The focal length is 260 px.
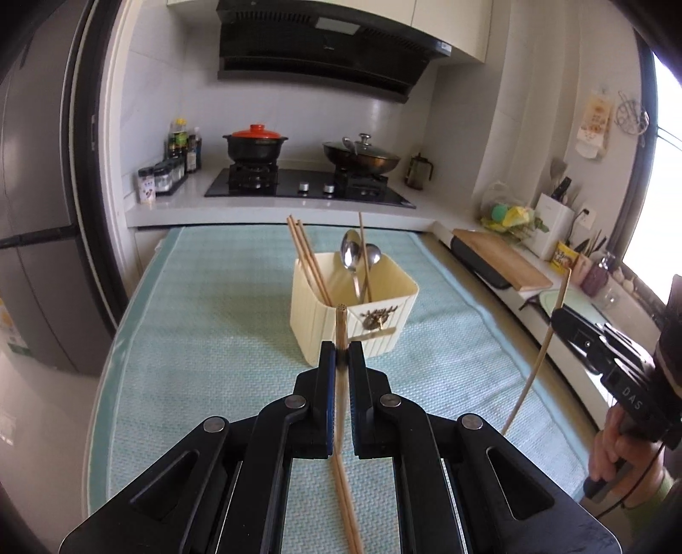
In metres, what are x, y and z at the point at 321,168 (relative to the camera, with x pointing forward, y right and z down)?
(1.220, -0.085, -0.560)

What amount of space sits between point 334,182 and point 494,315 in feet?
2.60

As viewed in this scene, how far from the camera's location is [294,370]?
36.8 cm

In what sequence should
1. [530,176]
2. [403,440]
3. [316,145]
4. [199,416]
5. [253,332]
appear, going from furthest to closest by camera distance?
[316,145], [530,176], [253,332], [199,416], [403,440]

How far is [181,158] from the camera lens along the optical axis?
2.684 feet

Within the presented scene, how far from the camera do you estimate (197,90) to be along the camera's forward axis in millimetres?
823

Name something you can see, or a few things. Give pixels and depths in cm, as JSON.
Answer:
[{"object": "cream ribbed holder", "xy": [315, 307], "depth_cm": 32.3}, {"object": "green mat", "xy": [192, 362], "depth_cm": 33.7}]

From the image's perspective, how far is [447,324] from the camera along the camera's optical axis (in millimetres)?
506

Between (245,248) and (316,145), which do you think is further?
(316,145)

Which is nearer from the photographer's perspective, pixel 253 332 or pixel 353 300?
pixel 253 332

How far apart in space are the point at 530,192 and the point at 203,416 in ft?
4.06

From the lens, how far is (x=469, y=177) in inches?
37.81

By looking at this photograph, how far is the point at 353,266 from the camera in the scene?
417 mm

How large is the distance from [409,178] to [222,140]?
946 millimetres

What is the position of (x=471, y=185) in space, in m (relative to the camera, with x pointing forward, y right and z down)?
(0.957, 0.557, -0.406)

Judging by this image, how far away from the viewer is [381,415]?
0.242ft

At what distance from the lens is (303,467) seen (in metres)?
0.25

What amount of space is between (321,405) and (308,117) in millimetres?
1282
